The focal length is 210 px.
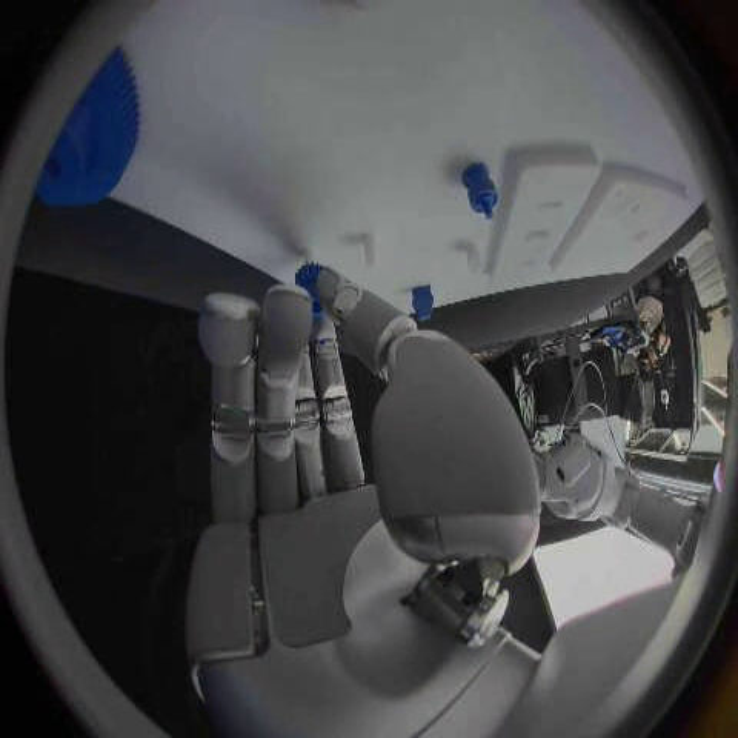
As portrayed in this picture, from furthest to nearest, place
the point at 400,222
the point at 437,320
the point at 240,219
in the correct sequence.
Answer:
the point at 437,320 > the point at 400,222 > the point at 240,219

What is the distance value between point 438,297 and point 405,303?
3.8cm

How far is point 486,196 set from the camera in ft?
0.231

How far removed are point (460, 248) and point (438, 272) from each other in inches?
1.33

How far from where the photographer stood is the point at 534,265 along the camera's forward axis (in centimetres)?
14.0

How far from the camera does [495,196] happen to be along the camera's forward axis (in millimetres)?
70

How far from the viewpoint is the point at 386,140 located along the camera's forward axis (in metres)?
0.063

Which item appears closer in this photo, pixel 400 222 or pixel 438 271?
pixel 400 222

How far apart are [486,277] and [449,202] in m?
0.107

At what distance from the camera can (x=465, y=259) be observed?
14.6 centimetres

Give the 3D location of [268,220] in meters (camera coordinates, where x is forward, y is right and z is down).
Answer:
(0.094, -0.051, -0.064)

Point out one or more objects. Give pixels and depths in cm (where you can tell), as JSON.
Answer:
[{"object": "blue peg", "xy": [480, 188], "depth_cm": 7.0}, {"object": "blue toothed wheel", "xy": [89, 108]}]

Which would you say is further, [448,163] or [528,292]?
[528,292]

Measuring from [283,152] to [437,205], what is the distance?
0.262 feet

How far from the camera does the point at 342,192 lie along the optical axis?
0.283 ft

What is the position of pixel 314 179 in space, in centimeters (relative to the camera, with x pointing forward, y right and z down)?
(7.7, -2.2, -6.8)

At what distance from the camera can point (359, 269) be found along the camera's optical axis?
152 mm

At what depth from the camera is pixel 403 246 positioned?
0.130m
